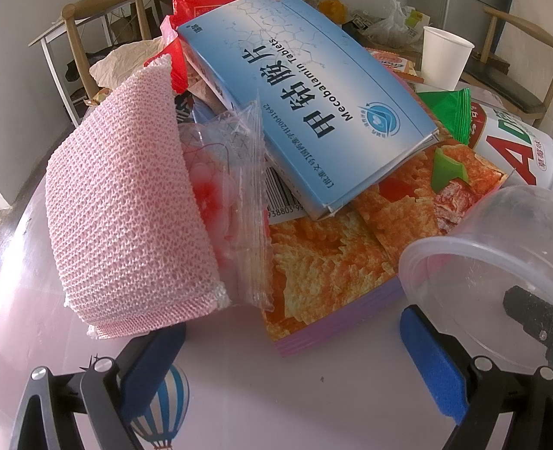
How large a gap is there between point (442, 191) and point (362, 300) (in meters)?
0.075

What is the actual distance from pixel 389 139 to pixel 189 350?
13.2 centimetres

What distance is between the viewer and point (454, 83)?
10.78 inches

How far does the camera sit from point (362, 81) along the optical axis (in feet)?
0.354

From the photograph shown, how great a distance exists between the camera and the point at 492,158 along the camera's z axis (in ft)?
0.440

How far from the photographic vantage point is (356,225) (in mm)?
122

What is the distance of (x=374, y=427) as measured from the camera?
0.084 m

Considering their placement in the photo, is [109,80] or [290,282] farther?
[109,80]

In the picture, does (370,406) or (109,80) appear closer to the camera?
(370,406)

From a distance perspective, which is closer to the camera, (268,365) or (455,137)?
(268,365)

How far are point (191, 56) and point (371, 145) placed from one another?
0.106 meters

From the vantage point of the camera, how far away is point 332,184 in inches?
3.95

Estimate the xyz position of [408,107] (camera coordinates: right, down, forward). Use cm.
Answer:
(6.2, -5.8, 10.7)

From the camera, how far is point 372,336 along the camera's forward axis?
11.0cm

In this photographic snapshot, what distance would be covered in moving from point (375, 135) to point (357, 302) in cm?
7.1

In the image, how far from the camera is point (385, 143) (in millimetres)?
102

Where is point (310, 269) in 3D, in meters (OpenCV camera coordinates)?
(0.014, 0.018, 0.107)

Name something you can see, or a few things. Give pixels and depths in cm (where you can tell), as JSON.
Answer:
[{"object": "blue pill box", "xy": [305, 104], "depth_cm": 10.5}, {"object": "chip bag", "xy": [335, 246], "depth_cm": 11.5}, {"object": "pink sponge", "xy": [128, 220]}]
